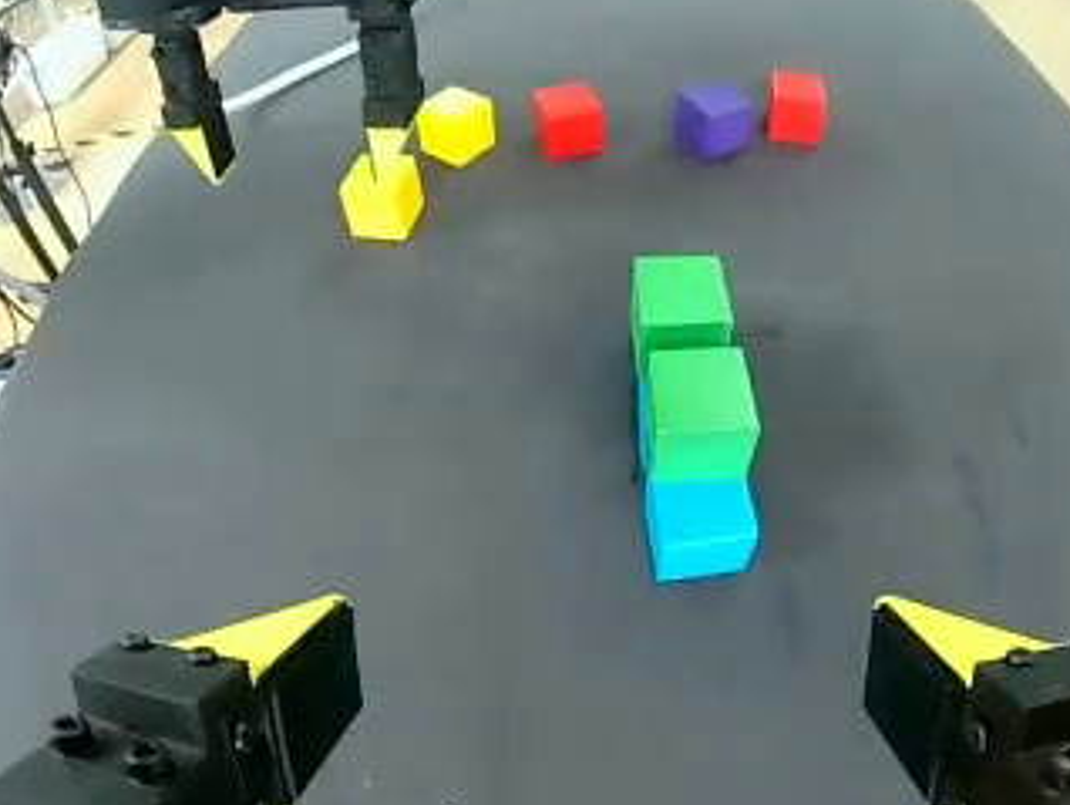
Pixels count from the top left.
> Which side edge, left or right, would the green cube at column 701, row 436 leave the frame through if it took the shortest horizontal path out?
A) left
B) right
B
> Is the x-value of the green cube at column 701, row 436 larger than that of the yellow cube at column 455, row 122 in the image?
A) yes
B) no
A
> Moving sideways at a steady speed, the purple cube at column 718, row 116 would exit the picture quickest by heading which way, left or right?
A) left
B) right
B
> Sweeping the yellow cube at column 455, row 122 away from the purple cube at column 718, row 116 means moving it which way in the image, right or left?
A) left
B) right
A
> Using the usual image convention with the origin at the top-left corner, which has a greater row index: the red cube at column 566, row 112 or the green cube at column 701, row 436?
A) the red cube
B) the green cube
B
